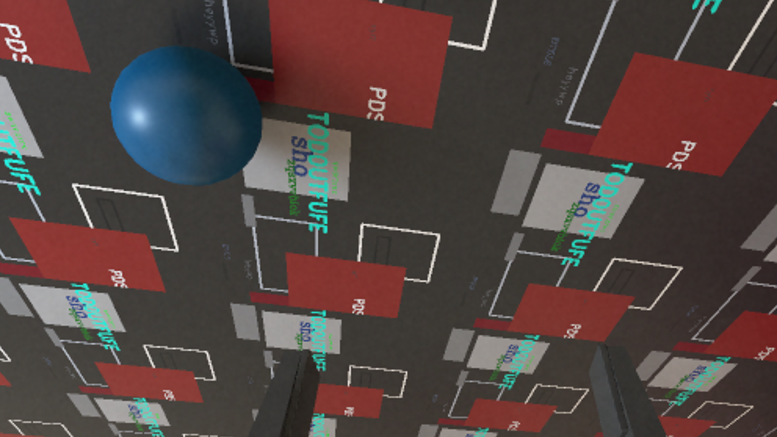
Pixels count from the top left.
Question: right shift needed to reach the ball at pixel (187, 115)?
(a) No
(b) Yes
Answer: (a) No

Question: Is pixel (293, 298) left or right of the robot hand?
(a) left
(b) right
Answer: (a) left

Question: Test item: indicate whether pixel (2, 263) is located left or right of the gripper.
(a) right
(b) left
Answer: (b) left

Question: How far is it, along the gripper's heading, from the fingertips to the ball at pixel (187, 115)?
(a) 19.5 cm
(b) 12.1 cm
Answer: (b) 12.1 cm

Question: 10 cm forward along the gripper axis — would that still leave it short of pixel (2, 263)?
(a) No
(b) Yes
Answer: (b) Yes

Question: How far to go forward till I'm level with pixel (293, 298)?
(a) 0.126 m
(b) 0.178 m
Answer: (b) 0.178 m

